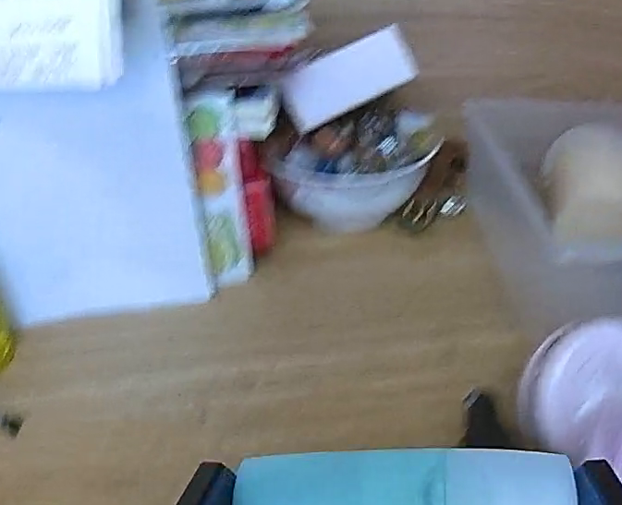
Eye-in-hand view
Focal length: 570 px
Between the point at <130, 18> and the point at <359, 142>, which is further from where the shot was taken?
The more distant is the point at <359, 142>.
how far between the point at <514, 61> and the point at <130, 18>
It's about 27.4 centimeters.
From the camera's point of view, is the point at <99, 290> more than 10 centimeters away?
yes
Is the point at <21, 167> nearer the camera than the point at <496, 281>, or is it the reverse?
The point at <21, 167> is closer.
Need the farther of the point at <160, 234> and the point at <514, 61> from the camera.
The more distant is the point at <514, 61>.
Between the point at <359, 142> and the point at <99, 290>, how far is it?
About 16.5 centimeters apart.
